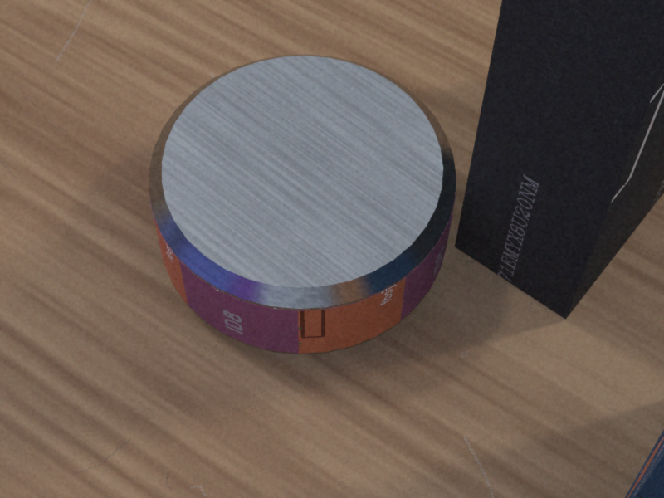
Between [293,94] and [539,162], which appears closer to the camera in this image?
[539,162]

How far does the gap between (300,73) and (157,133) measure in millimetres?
57

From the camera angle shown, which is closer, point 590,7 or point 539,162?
point 590,7

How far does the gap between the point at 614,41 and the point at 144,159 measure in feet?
0.552

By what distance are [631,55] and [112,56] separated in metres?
0.196

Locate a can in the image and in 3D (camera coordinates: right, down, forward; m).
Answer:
(302, 202), at (-0.008, -0.012, 0.318)

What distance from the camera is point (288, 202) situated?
0.318m

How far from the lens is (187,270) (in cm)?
31.4

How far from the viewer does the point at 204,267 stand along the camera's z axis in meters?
0.310

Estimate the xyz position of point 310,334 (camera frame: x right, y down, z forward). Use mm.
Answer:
(-6, 23, 319)

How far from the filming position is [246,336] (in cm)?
32.5

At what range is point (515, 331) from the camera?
0.338 metres

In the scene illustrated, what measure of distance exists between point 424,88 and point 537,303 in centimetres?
8.4

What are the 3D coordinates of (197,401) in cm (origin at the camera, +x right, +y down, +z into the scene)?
(-3.7, 4.2, 32.6)

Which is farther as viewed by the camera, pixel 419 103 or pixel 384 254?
pixel 419 103

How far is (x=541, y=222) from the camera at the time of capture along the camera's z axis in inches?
12.30

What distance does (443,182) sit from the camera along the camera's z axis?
32.2cm

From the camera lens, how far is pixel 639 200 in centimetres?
32.7
